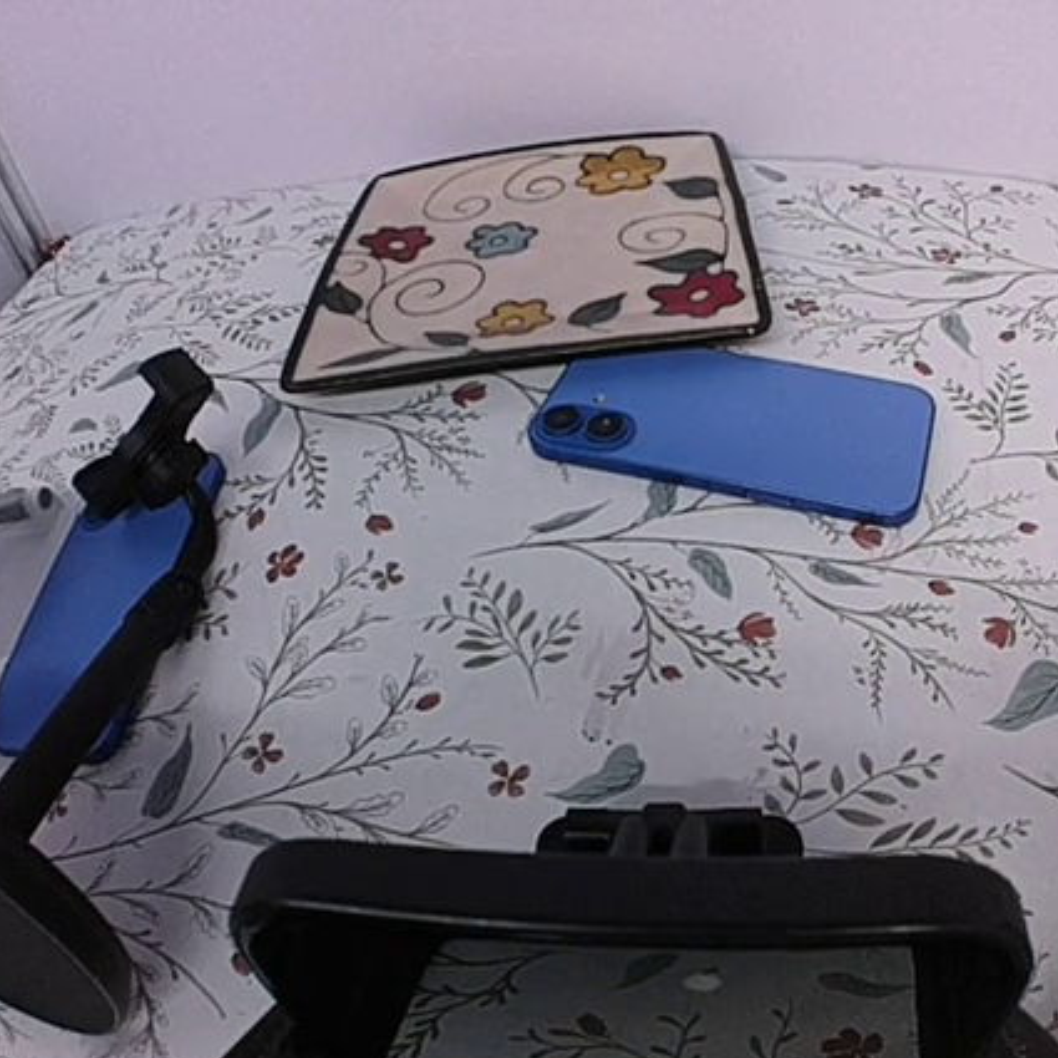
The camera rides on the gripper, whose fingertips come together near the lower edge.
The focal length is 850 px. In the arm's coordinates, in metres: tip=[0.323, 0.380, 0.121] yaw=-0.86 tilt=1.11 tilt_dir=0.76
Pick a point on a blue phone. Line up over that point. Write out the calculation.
Blue phone: pixel (780, 434)
Where the gripper would land: (641, 1027)
Offset right in the image ≈ 0.043 m
Offset up in the image ≈ 0.212 m
Image right, in the arm's axes = (cos(yaw), sin(yaw)) = (cos(-0.86), sin(-0.86)) = (0.652, -0.758)
Image up, in the arm's axes = (-sin(yaw), cos(yaw)) = (0.758, 0.652)
Move = offset right × image right + offset up × image up = 0.043 × (0.652, -0.758) + 0.212 × (0.758, 0.652) = (0.189, 0.106) m
Goal = tip + move = (0.323, 0.380) + (0.189, 0.106) = (0.512, 0.486) m
Length of the move = √(0.189² + 0.106²) = 0.217 m
Lined up to begin with (within 0.02 m)? 0.217 ≥ 0.02, so no
